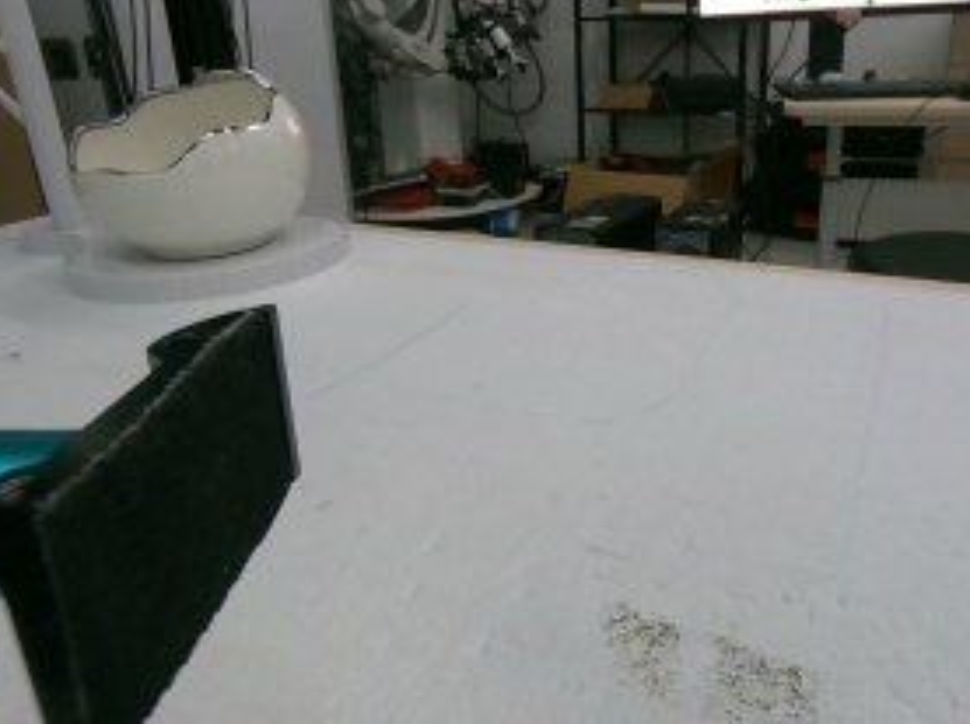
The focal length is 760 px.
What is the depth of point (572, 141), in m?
3.545
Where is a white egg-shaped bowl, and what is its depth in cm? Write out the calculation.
Location: (190, 169)
Opposite edges: (86, 209), (302, 137)
Span in the image = √((302 - 86)² + (209 - 137)²) = 228 px
True span ≈ 12.5 cm
Depth = focal length · true span / span in the image = 760 · 12.5 / 228 = 41.7 cm
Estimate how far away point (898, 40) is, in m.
2.735
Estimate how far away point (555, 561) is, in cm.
20.0
